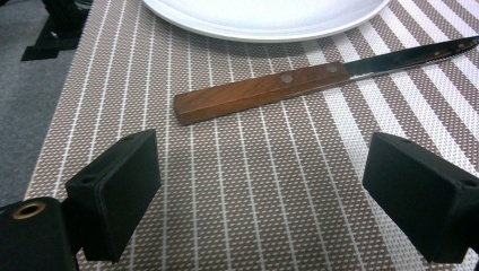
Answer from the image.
Query: Please state how far the white plate @ x=253, y=20 has to travel left/right, up/down and forward/back, in directions relative to the camera, to get to the striped placemat @ x=263, y=206. (Unit: centimeters) Positive means left and down and forward.
Result: [+0, +11, -7]
Query: Which direction in the image, down or up, should the brown wooden handle @ x=201, y=104 be moved toward the white plate @ x=253, y=20?
Result: up
Query: Is the width of the brown wooden handle @ x=201, y=104 smaller than 2.5 centimeters?
Result: yes
